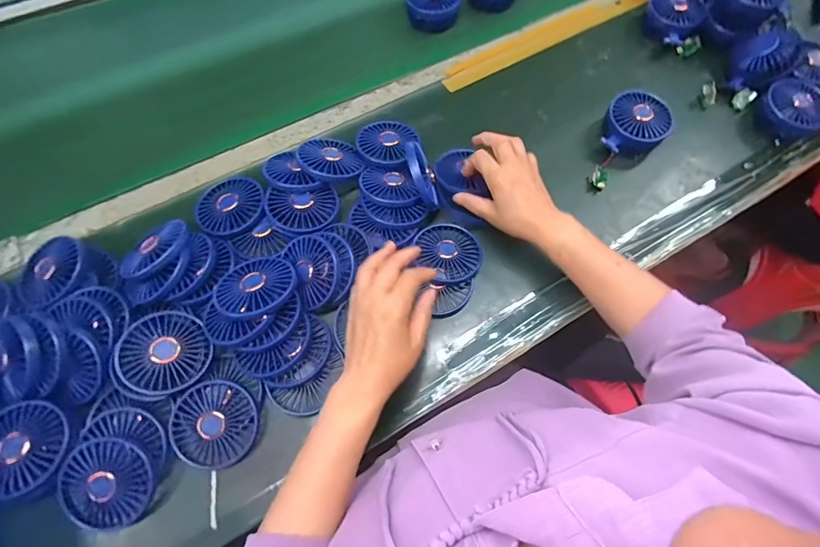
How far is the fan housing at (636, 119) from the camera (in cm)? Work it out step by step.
Edge pixels: (602, 123), (672, 123)
Actual size ≈ 9.9 cm
Apparent size = 672 - 602 = 70 px
Focal length ≈ 410 px
Distance = focal length * actual size / apparent size = 410 * 9.9 / 70 = 58.0 cm
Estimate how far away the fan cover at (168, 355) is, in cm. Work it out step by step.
Edge pixels: (112, 355), (213, 355)
Actual size ≈ 10.8 cm
Apparent size = 213 - 112 = 101 px
Distance = focal length * actual size / apparent size = 410 * 10.8 / 101 = 43.8 cm
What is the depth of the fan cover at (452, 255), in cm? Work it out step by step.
Edge pixels: (417, 257), (483, 257)
Actual size ≈ 8.2 cm
Apparent size = 483 - 417 = 66 px
Distance = focal length * actual size / apparent size = 410 * 8.2 / 66 = 50.9 cm
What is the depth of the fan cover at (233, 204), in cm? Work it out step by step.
Edge pixels: (194, 208), (263, 208)
Actual size ≈ 8.7 cm
Apparent size = 263 - 194 = 69 px
Distance = focal length * actual size / apparent size = 410 * 8.7 / 69 = 51.7 cm
